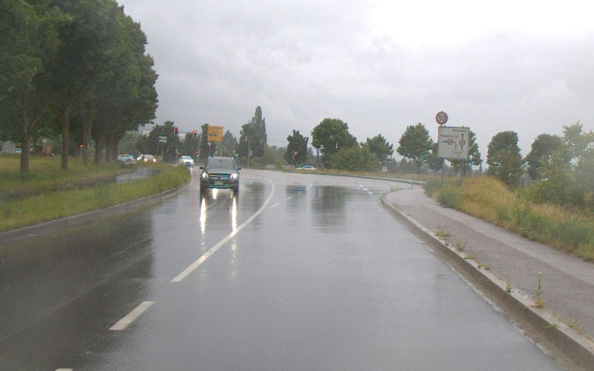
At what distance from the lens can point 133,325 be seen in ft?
26.0

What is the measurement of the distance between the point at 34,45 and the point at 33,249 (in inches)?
579

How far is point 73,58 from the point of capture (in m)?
38.2

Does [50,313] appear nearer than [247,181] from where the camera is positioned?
Yes

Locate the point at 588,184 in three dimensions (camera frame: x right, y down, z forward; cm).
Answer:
(1029, -3, 2798)

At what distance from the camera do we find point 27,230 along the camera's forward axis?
1645 cm

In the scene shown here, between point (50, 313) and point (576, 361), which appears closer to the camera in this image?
point (576, 361)

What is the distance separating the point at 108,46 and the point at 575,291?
3346 cm

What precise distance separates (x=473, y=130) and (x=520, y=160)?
8.71 feet

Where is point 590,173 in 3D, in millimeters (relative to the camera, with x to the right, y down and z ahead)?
(9774, -382, 26380)

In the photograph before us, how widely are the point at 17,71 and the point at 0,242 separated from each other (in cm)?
1931

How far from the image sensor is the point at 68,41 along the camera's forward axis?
125 feet

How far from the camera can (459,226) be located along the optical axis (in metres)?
19.0

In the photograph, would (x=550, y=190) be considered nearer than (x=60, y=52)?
Yes

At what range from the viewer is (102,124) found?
66934 mm

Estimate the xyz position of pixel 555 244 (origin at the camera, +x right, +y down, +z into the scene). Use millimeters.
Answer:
(4604, 992, 14176)

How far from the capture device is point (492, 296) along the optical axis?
9646 mm

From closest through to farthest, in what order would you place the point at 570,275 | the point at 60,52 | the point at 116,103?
1. the point at 570,275
2. the point at 60,52
3. the point at 116,103

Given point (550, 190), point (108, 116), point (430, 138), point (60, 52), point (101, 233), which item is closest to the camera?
point (101, 233)

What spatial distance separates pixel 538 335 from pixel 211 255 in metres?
7.46

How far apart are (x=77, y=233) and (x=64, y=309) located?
1232 cm

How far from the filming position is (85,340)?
710 centimetres

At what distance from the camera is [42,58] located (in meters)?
35.1
